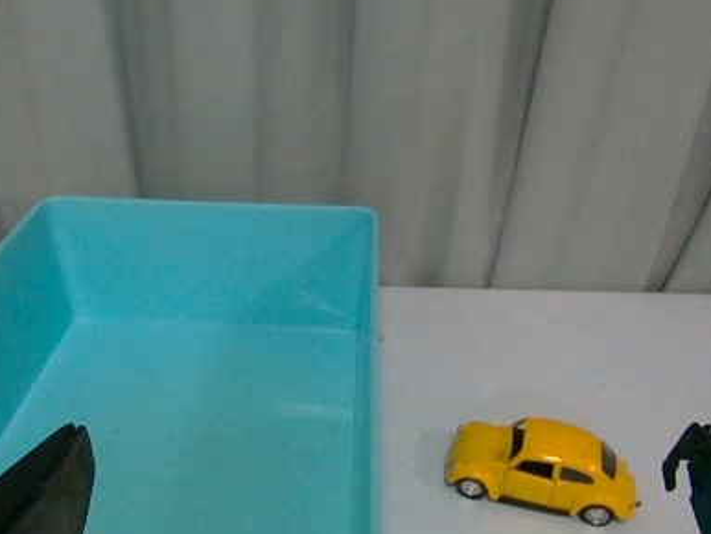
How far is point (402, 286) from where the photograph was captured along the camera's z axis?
62.3 centimetres

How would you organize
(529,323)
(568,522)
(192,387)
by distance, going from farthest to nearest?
(529,323) > (192,387) > (568,522)

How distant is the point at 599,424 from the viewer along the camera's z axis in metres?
0.49

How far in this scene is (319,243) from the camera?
0.52 meters

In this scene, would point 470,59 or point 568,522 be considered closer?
point 568,522

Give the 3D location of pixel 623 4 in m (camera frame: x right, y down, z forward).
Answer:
(0.173, -0.170, 0.488)

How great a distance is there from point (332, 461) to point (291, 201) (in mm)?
220

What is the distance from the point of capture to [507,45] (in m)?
0.51

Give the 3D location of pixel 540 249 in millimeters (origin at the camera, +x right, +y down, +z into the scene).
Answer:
(148, -14, 600)

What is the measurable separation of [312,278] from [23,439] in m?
0.22

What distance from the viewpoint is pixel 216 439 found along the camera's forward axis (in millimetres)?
453

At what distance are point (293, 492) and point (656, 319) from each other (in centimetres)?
34.3

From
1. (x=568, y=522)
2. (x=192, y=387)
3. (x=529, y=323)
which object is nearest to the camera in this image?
(x=568, y=522)

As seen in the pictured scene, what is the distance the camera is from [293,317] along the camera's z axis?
0.55 metres

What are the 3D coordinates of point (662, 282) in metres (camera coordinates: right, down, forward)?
(0.257, 0.013, 0.631)

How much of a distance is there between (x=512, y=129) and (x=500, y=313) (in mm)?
146

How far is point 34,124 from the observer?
53.3cm

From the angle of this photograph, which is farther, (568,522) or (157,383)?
(157,383)

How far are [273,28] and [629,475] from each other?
36.0 cm

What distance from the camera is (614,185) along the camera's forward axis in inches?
22.25

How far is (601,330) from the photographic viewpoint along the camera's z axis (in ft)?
1.91

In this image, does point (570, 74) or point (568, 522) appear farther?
point (570, 74)

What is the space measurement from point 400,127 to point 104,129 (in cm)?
21.7
